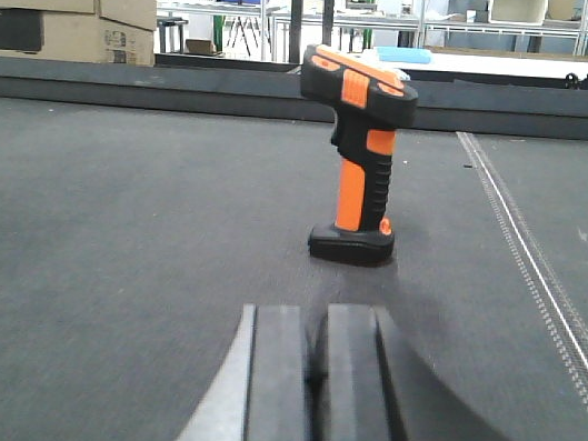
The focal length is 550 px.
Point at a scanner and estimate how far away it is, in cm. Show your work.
Location: (358, 160)
Edge pixels: (329, 258), (363, 58)
Size in pixels = √((363 − 329)² + (258 − 58)²) = 203 px
Physical size ≈ 17.9 cm
Distance = focal length × physical size / size in pixels = 550 × 17.9 / 203 = 48.5 cm
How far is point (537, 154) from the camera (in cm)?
86.6
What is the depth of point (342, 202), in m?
0.502
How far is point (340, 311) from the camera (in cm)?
11.5
